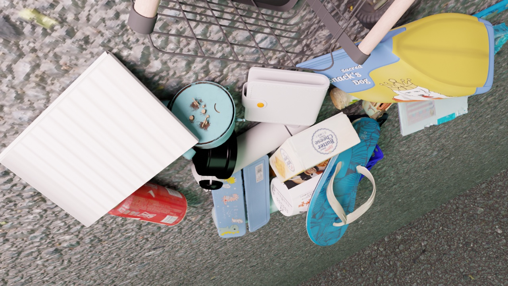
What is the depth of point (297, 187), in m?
0.734
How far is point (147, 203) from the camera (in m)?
0.598
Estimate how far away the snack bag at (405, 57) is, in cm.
49.2
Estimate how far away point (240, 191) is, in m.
0.738
